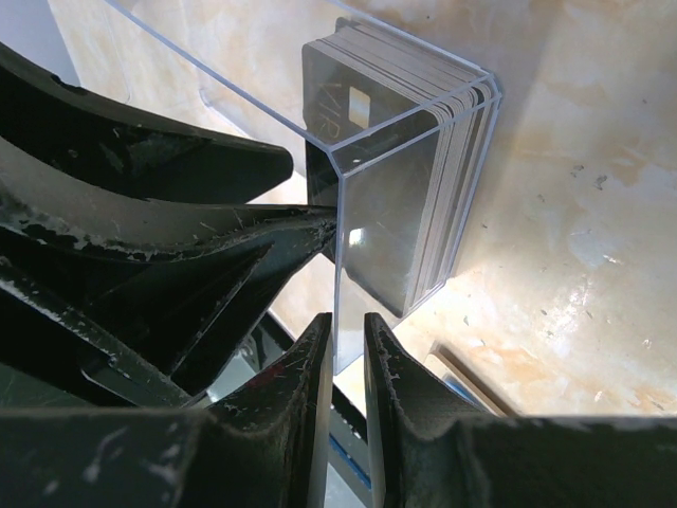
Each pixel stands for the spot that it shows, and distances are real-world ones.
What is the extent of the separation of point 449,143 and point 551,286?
0.062 metres

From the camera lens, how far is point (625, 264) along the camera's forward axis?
0.401 feet

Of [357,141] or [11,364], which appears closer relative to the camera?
[11,364]

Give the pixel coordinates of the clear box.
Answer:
[394, 159]

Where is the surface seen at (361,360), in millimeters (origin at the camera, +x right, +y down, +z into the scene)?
(15, 69, 297)

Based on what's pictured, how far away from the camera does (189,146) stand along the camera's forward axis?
145mm

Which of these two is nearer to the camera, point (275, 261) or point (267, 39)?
point (275, 261)

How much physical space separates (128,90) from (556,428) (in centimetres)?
44.7

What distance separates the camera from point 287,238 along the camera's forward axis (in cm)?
14.3

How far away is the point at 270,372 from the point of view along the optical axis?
94 mm

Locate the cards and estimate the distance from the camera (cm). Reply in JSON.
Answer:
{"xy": [441, 169], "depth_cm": 13.0}

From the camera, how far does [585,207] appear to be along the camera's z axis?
124mm

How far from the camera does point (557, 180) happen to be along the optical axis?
127 mm

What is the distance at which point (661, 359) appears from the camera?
0.417 feet

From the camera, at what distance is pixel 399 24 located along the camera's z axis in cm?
14.4

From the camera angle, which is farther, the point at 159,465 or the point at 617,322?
the point at 617,322

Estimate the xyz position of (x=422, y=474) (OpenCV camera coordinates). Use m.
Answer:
(0.009, 0.023, 0.047)

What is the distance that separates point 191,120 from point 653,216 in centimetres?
29.1

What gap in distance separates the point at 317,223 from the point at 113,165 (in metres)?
0.062
